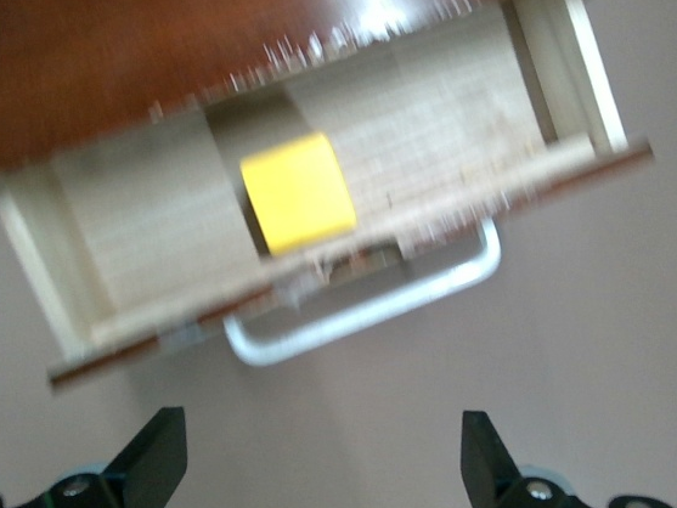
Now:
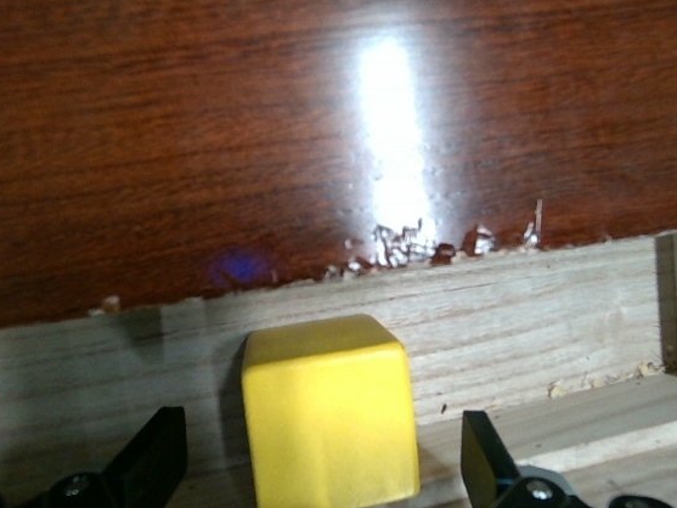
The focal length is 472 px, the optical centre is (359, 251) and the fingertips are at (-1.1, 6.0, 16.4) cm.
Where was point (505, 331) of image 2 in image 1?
[420, 144]
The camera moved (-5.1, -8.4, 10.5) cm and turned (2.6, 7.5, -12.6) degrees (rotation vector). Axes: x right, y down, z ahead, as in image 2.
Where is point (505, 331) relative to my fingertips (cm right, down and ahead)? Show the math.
In image 1: (420, 144)
Lens distortion: small
Corrected for the turn = (420, 144) rotated by (-2.6, -7.5, 12.6) degrees = (377, 176)
Shift in y = 176 - 331 = -155 px
Pixels from centre = 176 - 251 = -75 px
Depth = (focal length * move down - pixels from centre * move ahead) / shift = (472 * (-8.4) - (-75) * 10.5) / (-155) = (-3964.8 - (-787.5)) / (-155) = -3177.3 / (-155) = 20.5 cm
Right of the camera = (x - centre x) * depth / focal length = (505 - 359) * 20.5 / 472 = 6.3 cm
Down from the camera = (y - centre y) * depth / focal length = (331 - 251) * 20.5 / 472 = 3.5 cm
From the fingertips = (right, down, depth) - fingertips = (6.3, 3.5, 20.5) - (-1.1, 6.0, 16.4) = (7.4, -2.5, 4.1) cm
Is that point where the fingertips would close? no
